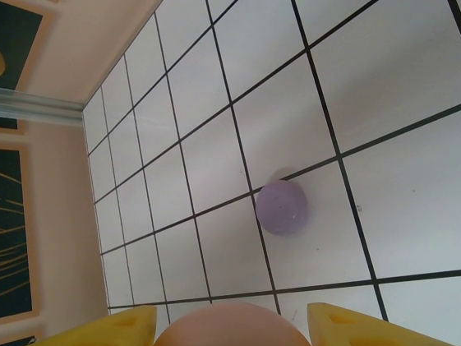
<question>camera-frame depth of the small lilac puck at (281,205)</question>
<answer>Around 0.284 metres.</answer>
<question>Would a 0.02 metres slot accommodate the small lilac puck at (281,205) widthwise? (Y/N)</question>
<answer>N</answer>
